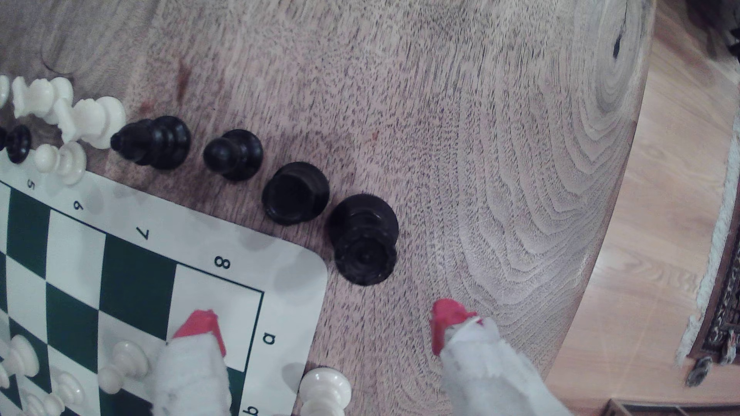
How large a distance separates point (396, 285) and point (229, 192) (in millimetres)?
71

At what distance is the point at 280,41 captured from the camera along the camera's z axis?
16.0 cm

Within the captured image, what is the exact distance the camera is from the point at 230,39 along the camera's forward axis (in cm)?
15.8

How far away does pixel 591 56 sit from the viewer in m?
0.167

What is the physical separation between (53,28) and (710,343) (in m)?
1.480

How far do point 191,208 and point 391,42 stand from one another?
0.316 feet

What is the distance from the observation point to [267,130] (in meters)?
0.164

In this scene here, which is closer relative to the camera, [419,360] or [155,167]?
[155,167]

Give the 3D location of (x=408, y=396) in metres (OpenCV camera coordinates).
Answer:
(0.008, 0.073, 0.183)

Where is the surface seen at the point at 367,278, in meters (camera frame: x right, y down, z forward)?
(-0.006, 0.016, 0.125)

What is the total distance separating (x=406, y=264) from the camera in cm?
17.5

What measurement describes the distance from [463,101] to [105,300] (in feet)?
0.556

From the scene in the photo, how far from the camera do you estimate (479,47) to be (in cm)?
16.4

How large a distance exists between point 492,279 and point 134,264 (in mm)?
144

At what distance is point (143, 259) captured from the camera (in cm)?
16.7

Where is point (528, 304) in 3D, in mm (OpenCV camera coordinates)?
(56, 35, 181)

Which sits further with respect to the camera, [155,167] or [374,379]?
[374,379]

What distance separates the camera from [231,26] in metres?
0.157

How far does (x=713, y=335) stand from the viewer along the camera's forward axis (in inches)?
40.09

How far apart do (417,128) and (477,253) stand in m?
0.052
